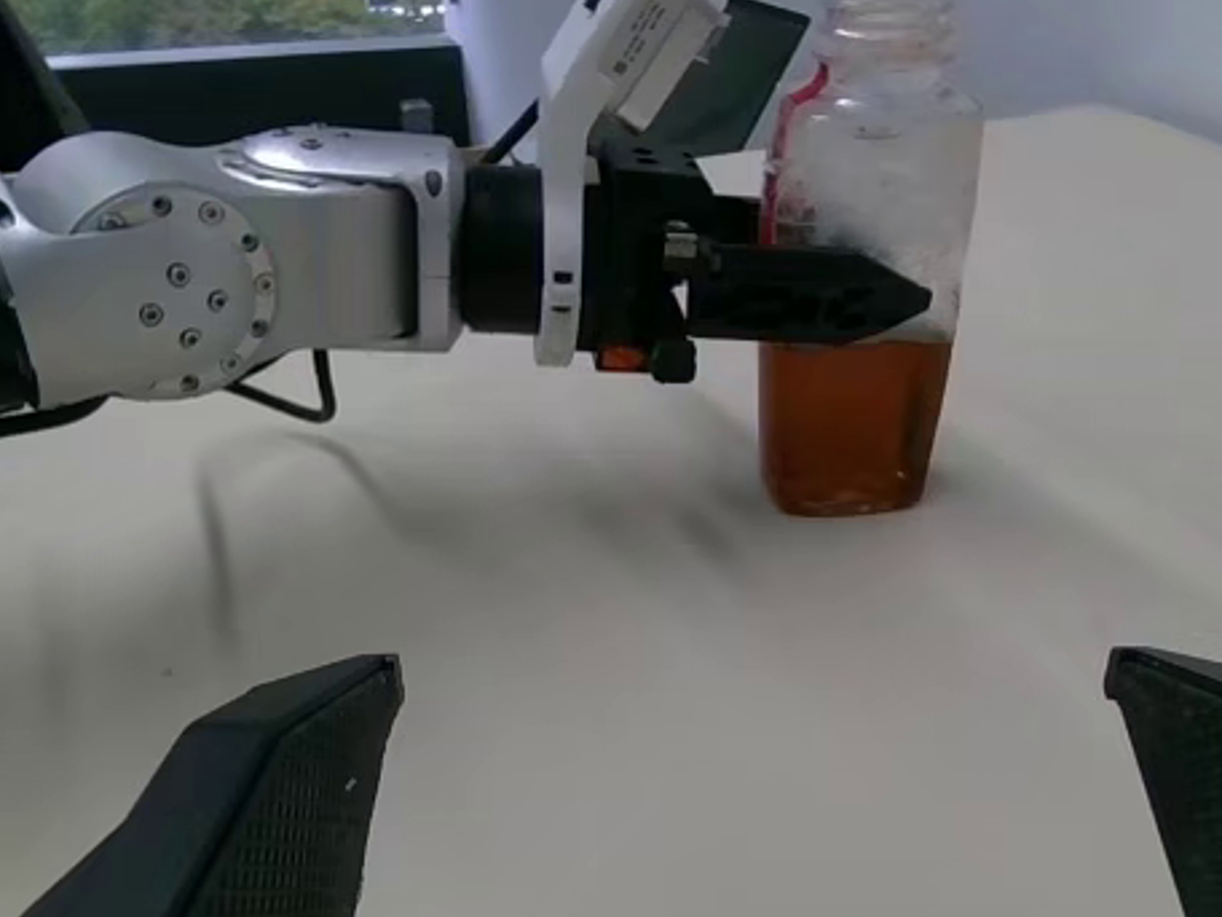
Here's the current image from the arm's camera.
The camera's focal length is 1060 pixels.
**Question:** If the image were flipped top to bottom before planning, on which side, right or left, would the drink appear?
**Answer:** Right.

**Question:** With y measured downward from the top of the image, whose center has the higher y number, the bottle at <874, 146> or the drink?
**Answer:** The drink.

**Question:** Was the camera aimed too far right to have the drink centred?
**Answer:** No.

